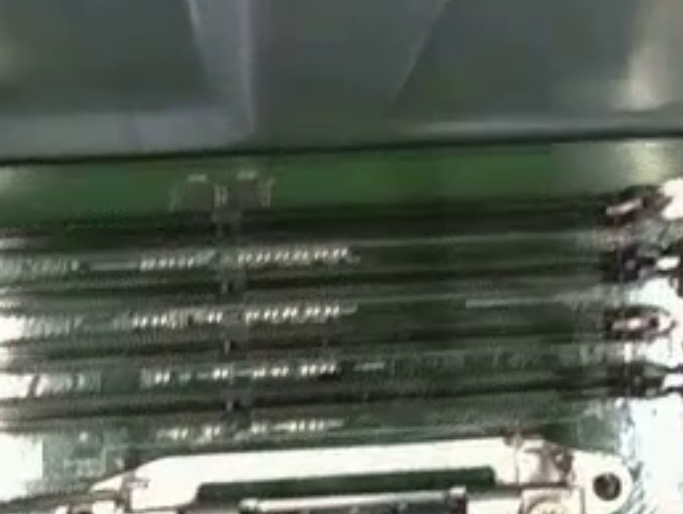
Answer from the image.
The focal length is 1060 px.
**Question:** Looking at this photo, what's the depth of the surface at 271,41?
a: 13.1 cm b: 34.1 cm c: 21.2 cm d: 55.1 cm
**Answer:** a

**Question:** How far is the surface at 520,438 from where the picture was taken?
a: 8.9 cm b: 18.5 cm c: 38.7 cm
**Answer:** b

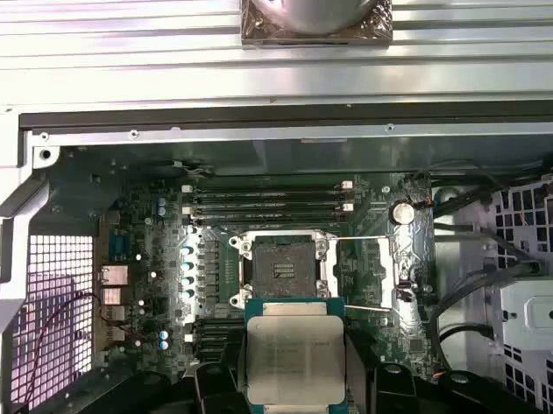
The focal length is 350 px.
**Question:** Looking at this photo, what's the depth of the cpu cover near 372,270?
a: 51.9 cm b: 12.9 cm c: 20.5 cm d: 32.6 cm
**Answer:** d

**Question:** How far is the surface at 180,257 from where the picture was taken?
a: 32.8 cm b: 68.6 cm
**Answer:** a

